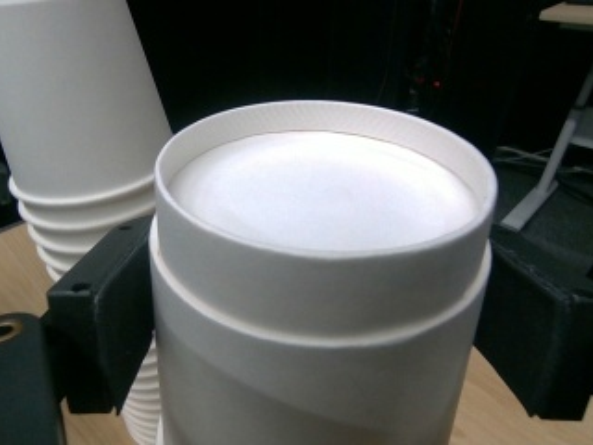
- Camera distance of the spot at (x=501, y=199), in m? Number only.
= 1.818
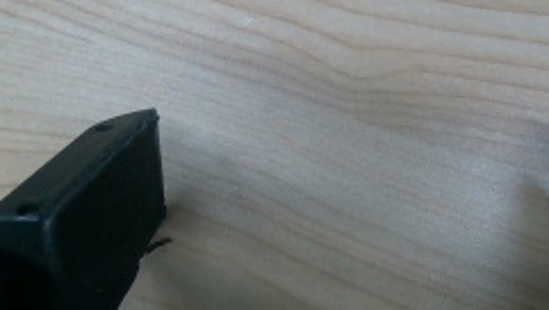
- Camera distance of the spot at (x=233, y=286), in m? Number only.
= 0.098
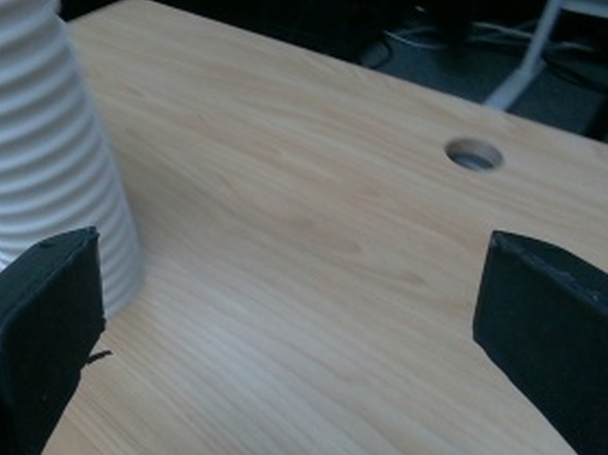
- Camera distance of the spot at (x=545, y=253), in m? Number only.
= 0.084
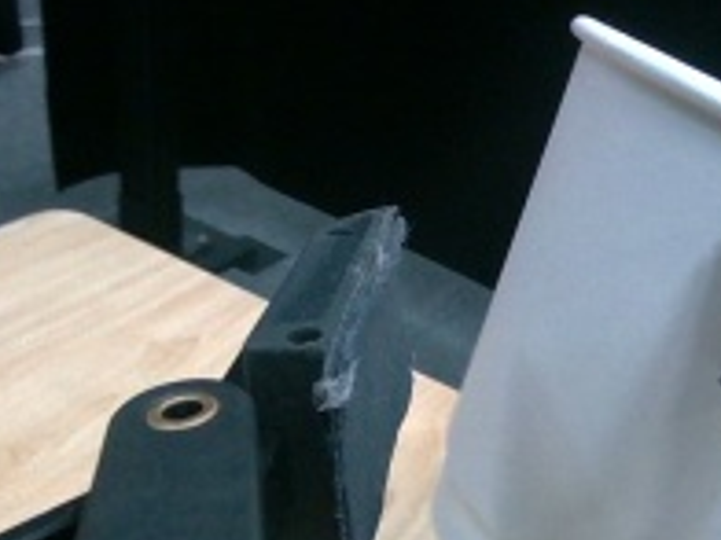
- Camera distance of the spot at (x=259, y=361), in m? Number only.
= 0.075
